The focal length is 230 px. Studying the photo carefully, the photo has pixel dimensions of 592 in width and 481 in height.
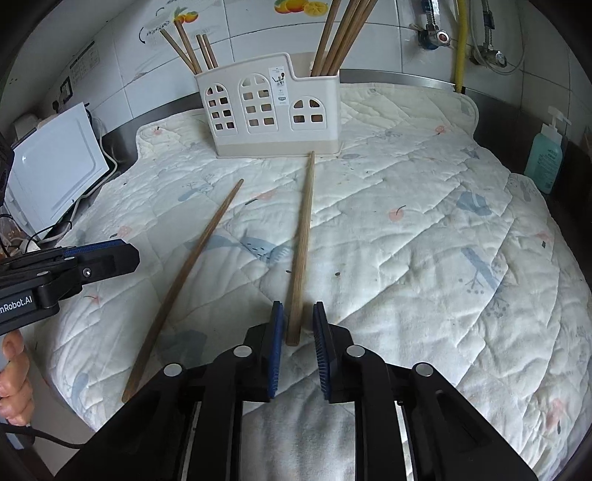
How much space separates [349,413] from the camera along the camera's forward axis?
0.281ft

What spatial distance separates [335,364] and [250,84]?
11.64 inches

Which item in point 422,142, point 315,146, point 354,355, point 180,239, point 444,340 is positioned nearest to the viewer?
point 354,355

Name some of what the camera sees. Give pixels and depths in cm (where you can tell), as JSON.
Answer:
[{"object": "teal soap bottle", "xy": [546, 159]}, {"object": "cream utensil holder", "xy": [270, 107], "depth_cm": 24.3}, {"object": "quilted mat", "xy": [426, 229], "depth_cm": 16.2}, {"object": "white appliance", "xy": [56, 170]}]

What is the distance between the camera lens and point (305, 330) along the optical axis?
4.78 inches

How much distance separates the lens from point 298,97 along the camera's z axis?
0.744 feet

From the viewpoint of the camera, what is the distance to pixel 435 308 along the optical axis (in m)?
0.116

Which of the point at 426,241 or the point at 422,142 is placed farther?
the point at 422,142

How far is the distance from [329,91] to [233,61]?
0.952ft

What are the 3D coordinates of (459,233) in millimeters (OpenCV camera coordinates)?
(137, -15, 154)

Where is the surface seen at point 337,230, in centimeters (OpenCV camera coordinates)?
(3.3, -1.6, 17.4)

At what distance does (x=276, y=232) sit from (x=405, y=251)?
0.100 metres

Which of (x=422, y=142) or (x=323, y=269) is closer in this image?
(x=323, y=269)

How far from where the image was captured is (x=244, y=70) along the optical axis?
0.207 m

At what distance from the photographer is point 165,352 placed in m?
0.118

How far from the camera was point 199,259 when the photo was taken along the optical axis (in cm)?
17.1

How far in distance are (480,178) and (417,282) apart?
0.214 m

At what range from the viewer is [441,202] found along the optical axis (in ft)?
0.606
